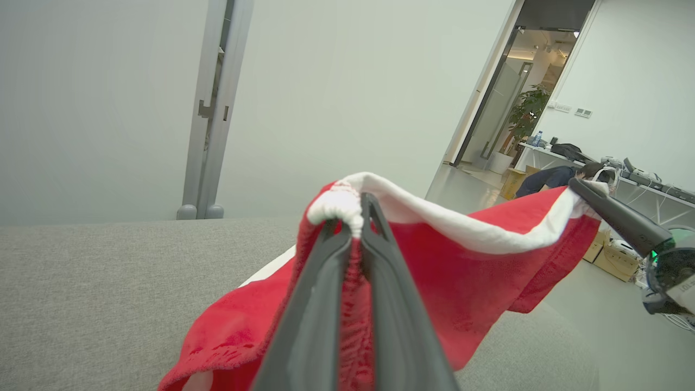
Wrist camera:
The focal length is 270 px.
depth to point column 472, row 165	4.55 m
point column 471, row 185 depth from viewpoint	3.63 m
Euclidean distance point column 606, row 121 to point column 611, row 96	0.29 m
